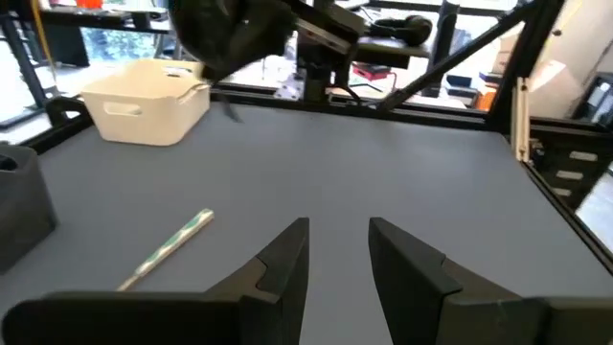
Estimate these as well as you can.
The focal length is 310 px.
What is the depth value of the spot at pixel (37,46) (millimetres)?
2138 mm
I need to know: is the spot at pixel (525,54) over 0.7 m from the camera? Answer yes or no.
No
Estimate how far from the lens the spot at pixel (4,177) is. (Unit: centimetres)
30.5 cm
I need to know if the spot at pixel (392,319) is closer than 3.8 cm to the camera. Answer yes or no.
No
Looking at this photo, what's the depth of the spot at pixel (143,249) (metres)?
0.308 m
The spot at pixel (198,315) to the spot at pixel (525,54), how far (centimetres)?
65.9 cm
